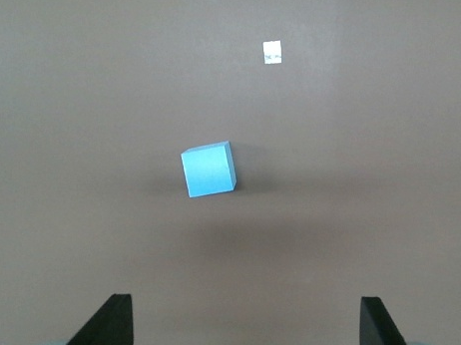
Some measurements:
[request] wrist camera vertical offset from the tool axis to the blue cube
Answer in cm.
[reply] 1.4 up
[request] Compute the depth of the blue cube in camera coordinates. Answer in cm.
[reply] 52.6
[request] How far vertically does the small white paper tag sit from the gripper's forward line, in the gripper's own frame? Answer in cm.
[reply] 17.6 up
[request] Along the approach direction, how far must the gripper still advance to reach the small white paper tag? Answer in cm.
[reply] 39.5
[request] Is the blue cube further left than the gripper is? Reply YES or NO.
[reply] YES.
